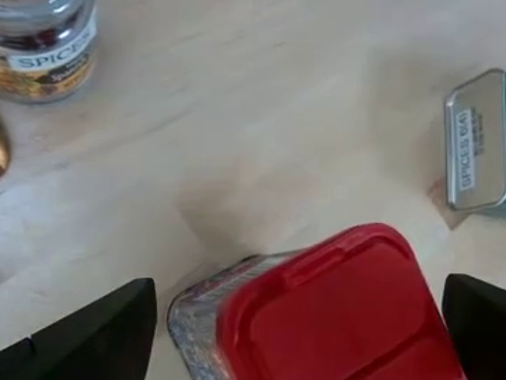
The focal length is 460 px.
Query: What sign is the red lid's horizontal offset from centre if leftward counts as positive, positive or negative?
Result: Negative.
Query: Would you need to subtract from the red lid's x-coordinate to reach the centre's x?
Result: Yes.
